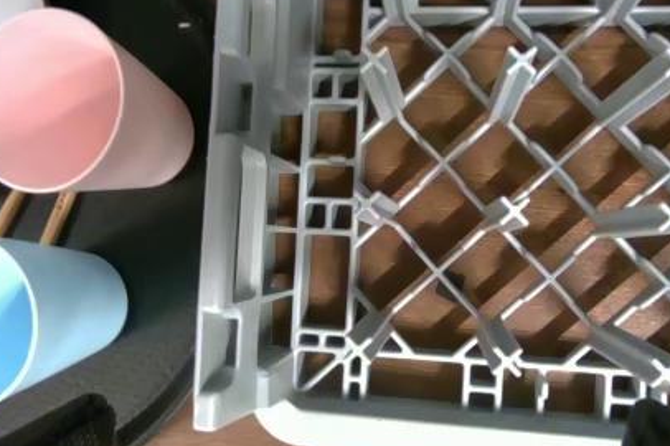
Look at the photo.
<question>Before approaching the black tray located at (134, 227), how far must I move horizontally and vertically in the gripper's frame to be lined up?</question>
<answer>Left: 5.3 in, down: 2.2 in</answer>
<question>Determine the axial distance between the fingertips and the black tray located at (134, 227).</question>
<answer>About 8.1 in</answer>
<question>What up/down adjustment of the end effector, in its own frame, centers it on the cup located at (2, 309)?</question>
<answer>Down: 3.3 in</answer>
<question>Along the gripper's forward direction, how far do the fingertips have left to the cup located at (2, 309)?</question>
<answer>About 6.4 in</answer>
